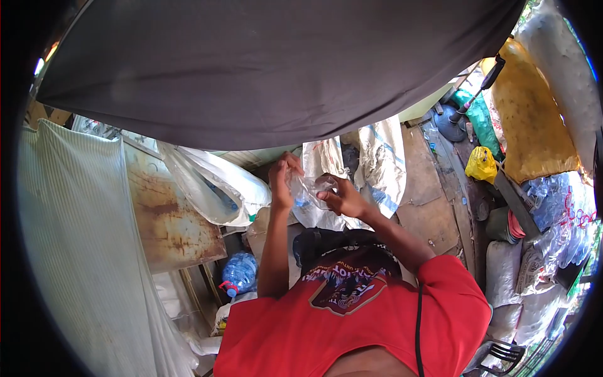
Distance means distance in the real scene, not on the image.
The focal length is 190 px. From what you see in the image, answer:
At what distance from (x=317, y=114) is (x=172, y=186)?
3.076ft

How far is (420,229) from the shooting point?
51.83 inches

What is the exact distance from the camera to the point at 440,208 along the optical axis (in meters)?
1.365

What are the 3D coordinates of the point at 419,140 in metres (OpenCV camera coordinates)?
(0.908, -0.304, 1.474)

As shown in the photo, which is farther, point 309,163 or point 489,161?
point 489,161

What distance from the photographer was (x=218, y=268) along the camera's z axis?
1173 mm

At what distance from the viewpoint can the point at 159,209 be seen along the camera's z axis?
75.5 cm

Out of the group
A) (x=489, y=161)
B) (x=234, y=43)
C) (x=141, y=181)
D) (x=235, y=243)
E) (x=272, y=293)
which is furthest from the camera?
(x=235, y=243)

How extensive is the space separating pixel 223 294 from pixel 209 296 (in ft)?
0.344

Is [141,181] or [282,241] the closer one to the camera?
[282,241]

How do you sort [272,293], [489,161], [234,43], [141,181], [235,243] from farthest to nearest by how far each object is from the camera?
1. [235,243]
2. [489,161]
3. [141,181]
4. [234,43]
5. [272,293]

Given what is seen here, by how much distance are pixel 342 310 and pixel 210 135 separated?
61.3 cm

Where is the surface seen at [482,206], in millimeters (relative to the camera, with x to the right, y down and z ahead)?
(1537, 284, 1246)

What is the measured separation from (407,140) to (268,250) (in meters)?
1.474

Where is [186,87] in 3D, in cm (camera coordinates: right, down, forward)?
(-35.9, -24.9, 41.3)

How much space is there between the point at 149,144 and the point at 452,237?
7.377 feet

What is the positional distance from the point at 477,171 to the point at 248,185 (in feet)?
6.092

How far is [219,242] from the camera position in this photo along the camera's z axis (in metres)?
1.225

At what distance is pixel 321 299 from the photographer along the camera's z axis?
29.5cm

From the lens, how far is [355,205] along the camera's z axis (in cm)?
39.7

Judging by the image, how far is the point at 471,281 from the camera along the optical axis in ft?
0.698

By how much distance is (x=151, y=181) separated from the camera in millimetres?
747

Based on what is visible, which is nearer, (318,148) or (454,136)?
(318,148)
